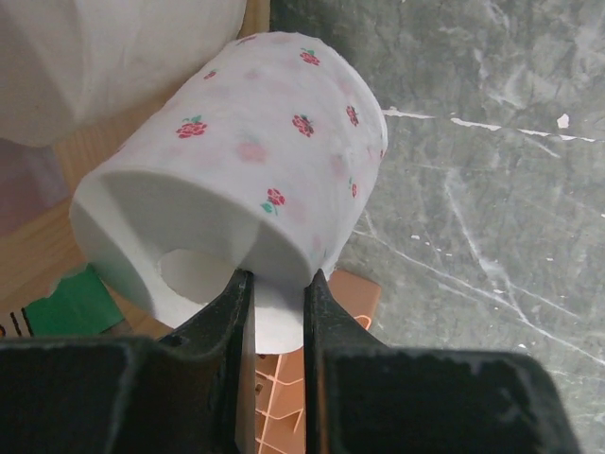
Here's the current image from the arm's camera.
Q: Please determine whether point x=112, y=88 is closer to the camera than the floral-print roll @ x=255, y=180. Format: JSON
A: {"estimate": false}
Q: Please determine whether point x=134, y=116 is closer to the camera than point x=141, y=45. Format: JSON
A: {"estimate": false}
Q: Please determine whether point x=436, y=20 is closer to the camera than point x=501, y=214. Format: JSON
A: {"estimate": true}
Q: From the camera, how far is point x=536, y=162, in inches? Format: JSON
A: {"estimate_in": 9.4}
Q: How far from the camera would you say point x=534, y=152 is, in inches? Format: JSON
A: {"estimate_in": 9.3}
